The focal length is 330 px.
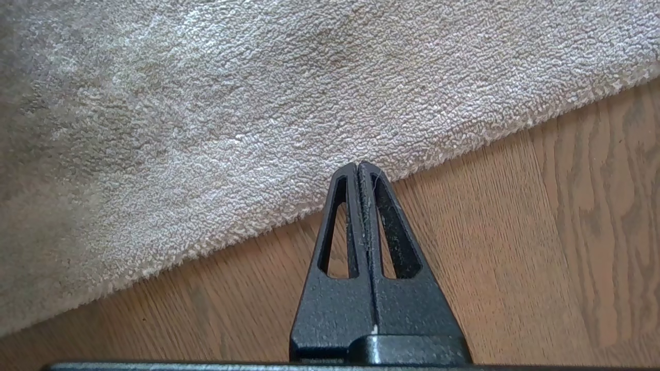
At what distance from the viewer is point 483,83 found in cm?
31.4

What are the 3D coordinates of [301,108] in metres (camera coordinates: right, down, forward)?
(-0.028, -0.075, 0.315)

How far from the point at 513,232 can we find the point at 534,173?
6.4 cm

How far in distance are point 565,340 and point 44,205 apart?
55.9 cm

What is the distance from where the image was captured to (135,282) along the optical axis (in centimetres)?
35.0

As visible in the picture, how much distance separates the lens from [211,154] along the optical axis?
1.051 ft

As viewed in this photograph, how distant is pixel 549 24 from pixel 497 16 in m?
0.050

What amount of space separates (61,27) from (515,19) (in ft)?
1.358

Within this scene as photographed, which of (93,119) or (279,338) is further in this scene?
(279,338)

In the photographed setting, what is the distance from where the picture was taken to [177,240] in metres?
0.334

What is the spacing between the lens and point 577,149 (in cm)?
33.2

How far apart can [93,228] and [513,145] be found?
42.6cm

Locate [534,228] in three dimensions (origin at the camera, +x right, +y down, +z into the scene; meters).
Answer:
(0.212, 0.041, 0.343)

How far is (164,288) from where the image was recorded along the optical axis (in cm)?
35.2

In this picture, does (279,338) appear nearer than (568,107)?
No

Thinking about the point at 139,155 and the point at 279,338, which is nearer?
the point at 139,155

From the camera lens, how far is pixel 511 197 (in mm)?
338

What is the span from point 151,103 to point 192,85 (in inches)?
1.67

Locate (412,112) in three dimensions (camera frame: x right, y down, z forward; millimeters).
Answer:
(78, -73, 316)

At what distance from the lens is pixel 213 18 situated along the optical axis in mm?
300

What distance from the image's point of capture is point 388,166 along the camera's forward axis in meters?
0.323
